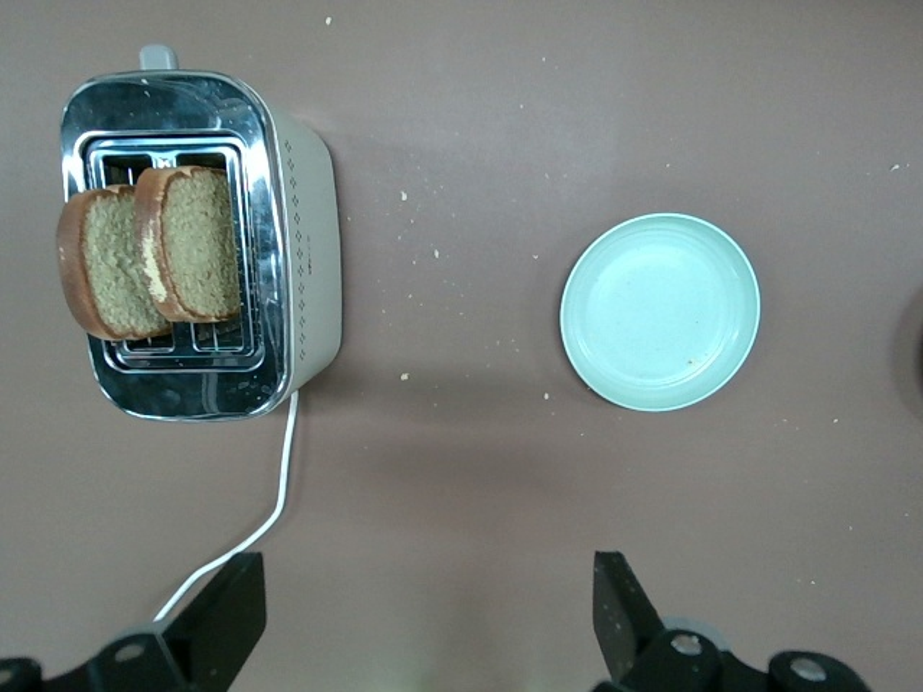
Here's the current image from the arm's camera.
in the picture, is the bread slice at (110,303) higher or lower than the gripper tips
higher
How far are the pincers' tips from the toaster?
0.361 metres
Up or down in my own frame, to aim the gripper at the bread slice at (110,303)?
up
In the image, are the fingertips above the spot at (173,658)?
yes
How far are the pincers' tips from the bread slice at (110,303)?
0.317 metres
